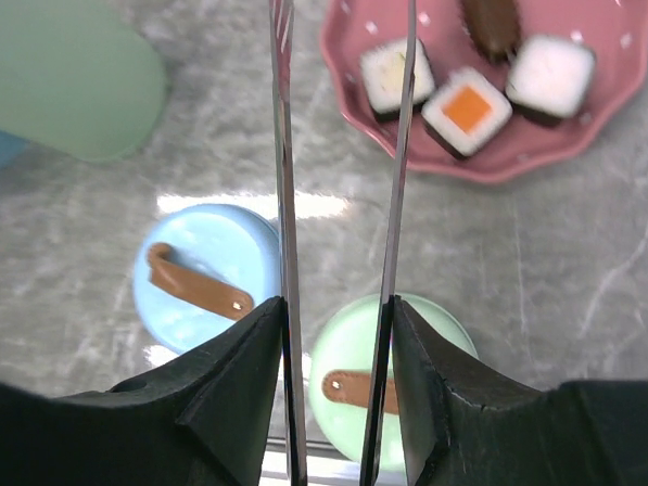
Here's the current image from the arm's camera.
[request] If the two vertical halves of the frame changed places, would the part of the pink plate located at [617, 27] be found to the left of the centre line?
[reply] yes
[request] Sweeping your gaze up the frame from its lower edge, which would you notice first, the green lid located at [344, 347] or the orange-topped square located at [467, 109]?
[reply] the green lid
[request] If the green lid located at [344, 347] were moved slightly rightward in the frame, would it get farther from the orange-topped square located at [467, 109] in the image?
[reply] no
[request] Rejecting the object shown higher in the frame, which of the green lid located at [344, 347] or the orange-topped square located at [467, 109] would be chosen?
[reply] the green lid
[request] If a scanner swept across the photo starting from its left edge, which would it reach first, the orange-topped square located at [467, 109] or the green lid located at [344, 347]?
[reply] the green lid
